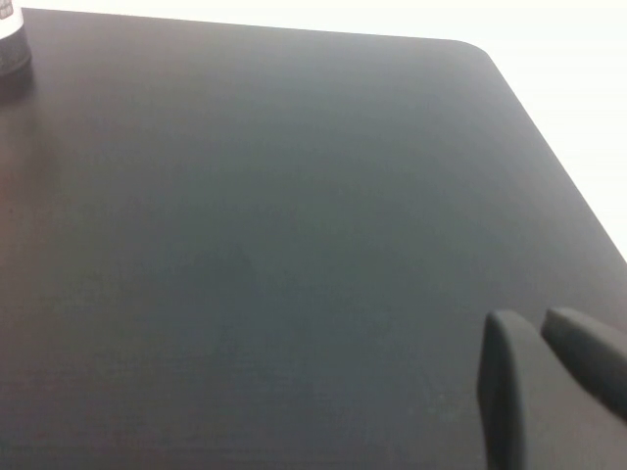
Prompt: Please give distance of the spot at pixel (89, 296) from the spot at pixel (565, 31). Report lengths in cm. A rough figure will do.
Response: From the spot at pixel (89, 296) to the spot at pixel (565, 31) it is 46 cm.

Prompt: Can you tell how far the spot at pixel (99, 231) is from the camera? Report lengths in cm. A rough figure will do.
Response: The distance between the lens and the spot at pixel (99, 231) is 29 cm.

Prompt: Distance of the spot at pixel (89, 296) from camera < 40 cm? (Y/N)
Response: Y.

